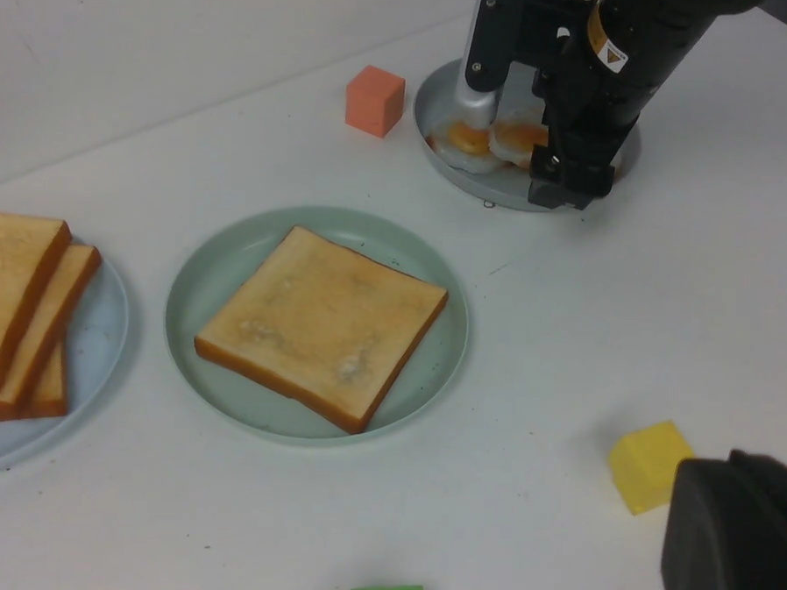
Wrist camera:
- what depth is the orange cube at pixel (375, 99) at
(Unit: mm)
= 609
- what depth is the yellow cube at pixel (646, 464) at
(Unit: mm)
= 433
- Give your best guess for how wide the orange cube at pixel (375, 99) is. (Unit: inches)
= 1.9
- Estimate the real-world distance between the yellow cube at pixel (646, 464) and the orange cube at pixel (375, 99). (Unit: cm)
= 34.2
